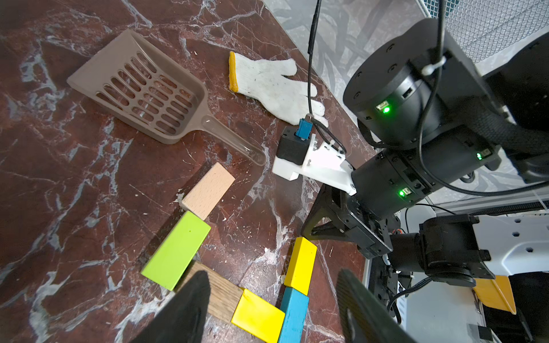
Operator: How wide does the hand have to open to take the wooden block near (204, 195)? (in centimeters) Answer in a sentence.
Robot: The width across the wooden block near (204, 195) works out to 2.9 centimeters.
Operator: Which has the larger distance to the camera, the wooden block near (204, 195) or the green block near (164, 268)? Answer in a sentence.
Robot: Measured from the camera, the farther of the wooden block near (204, 195) and the green block near (164, 268) is the wooden block.
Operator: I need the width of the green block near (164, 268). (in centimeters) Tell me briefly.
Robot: Edge to edge, the green block near (164, 268) spans 3.0 centimeters.
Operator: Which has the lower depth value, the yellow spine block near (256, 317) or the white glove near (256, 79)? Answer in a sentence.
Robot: Checking the yellow spine block near (256, 317) against the white glove near (256, 79), the one with less depth is the yellow spine block.
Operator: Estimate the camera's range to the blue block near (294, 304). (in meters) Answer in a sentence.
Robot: The estimated depth of the blue block near (294, 304) from the camera is 0.231 meters.
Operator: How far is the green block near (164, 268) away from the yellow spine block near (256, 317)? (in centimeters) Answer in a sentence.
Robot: The direct distance between the green block near (164, 268) and the yellow spine block near (256, 317) works out to 10.5 centimeters.
